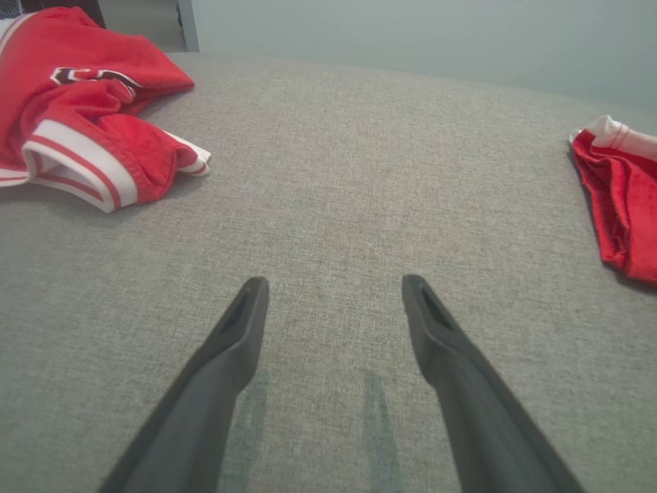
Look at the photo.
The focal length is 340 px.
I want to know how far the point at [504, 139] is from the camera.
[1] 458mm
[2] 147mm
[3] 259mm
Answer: 3
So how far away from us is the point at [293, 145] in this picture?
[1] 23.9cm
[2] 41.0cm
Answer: 1
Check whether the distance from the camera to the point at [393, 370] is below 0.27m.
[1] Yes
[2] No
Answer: 1
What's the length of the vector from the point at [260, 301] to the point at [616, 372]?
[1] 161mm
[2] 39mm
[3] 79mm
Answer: 1
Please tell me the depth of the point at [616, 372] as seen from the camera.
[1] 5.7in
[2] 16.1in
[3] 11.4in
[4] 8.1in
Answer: 1
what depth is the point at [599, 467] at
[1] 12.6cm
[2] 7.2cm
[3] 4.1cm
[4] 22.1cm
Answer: 1
